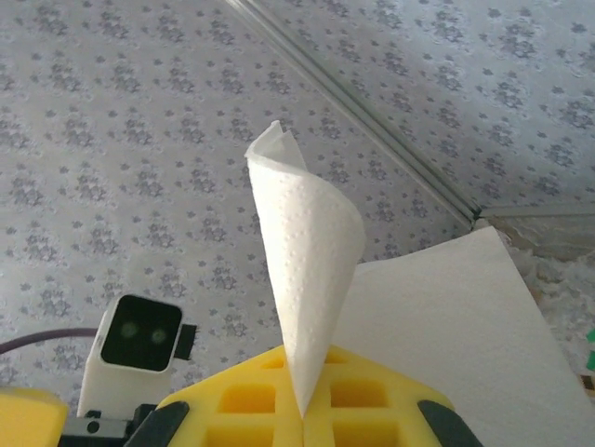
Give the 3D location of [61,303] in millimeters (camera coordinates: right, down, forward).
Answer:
(-367, 123, 557)

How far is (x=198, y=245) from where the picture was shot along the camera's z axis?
62.7cm

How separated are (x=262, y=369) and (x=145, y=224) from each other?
57.9 centimetres

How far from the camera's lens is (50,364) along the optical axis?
0.55 m

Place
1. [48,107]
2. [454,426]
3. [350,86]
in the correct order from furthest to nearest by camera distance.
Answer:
[350,86] → [48,107] → [454,426]

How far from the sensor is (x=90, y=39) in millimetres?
573

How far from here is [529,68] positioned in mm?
451

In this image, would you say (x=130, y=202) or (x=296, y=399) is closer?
(x=296, y=399)

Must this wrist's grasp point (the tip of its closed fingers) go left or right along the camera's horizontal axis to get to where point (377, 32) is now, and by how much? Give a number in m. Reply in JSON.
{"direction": "right", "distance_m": 0.118}

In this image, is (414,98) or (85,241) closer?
(85,241)

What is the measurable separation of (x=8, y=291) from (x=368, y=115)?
2.209 ft

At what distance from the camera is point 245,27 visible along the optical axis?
0.66 meters

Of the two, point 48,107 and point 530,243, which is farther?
point 530,243

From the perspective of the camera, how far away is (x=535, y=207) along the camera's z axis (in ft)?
2.16

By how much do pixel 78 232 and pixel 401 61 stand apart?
1.878ft

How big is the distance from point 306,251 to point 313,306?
10mm

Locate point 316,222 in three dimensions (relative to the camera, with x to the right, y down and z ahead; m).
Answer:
(0.003, 0.000, 0.068)

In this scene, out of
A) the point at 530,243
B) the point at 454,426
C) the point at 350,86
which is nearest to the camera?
the point at 454,426

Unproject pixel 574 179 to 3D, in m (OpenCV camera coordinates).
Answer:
(0.430, -0.070, 0.561)

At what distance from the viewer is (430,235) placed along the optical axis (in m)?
0.79

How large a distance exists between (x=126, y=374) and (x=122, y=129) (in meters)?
0.48

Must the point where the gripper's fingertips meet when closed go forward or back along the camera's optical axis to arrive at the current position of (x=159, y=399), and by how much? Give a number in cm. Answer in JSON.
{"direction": "forward", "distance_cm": 12.4}

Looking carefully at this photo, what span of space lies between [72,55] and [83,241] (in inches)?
11.54

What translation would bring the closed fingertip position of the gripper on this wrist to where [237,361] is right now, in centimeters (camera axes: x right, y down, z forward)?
(-11.0, 21.0, 55.3)

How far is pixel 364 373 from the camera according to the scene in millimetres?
73

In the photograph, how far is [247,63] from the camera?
65.6 centimetres

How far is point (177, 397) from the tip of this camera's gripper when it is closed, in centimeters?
3.6
